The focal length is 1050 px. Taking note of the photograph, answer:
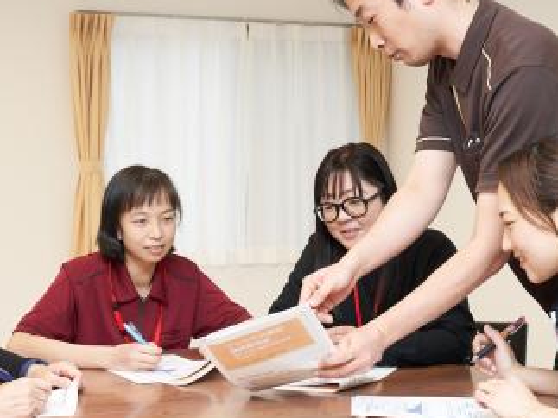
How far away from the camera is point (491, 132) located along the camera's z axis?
197cm

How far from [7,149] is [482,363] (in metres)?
4.63

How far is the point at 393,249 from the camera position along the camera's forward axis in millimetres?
2434

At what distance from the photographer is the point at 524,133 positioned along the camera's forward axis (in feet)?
6.24

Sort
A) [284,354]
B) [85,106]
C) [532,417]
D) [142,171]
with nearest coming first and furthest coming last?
[532,417], [284,354], [142,171], [85,106]

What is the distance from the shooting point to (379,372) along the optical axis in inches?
95.3

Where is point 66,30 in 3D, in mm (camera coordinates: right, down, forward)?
(-1286, -1080, 6362)

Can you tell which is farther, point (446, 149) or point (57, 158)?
point (57, 158)

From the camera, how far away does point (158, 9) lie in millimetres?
6557

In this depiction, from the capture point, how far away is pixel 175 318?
2916 millimetres

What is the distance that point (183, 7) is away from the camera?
662 centimetres

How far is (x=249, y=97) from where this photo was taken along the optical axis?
671cm

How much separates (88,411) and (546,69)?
3.51ft

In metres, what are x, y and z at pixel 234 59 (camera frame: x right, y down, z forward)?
(-0.29, -0.95, 6.70)

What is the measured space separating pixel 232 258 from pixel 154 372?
13.8ft

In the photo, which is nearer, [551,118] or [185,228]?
[551,118]

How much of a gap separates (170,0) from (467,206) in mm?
2242

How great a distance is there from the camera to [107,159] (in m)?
6.39

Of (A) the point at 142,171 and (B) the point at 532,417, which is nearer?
(B) the point at 532,417

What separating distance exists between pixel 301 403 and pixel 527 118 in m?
0.69

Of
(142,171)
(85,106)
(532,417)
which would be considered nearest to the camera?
(532,417)

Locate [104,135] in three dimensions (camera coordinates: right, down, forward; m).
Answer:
(-1.06, -0.44, 6.34)

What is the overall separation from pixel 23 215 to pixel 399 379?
4.34 m
